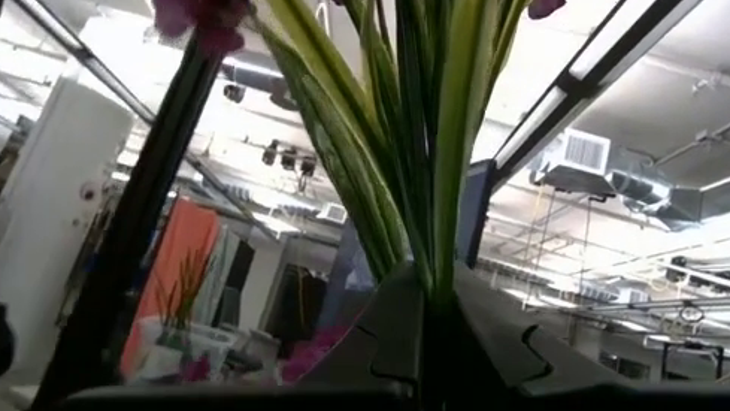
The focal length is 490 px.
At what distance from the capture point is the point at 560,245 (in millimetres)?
4964

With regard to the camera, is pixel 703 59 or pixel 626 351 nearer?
pixel 703 59

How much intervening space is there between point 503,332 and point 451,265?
0.086 feet

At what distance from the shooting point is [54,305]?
11.913 feet

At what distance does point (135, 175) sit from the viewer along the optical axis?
526mm

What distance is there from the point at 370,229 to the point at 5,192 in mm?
4109

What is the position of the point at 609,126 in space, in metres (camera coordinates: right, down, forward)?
(1.890, -0.609, 3.625)

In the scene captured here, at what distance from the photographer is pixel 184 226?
373.1 centimetres

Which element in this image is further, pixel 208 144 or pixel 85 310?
pixel 208 144

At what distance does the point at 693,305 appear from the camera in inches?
189.67

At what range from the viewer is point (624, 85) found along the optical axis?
3.145m

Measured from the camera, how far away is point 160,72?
153.80 inches

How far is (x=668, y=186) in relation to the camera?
3.807 metres

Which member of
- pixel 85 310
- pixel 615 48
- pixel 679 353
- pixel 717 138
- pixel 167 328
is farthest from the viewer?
pixel 679 353

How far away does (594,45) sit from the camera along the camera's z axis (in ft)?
5.915

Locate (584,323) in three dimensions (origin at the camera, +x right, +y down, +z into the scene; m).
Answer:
(2.267, 1.220, 4.873)

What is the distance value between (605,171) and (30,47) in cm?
511.2

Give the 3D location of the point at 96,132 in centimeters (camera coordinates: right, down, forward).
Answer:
(-212.5, -57.8, 386.4)

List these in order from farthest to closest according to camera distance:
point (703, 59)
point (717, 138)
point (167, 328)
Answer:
point (717, 138), point (703, 59), point (167, 328)

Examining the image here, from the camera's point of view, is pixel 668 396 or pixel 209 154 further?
pixel 209 154

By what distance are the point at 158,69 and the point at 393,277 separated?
4280 millimetres

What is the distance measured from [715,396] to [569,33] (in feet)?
10.309

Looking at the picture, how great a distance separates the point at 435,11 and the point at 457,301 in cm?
5.8
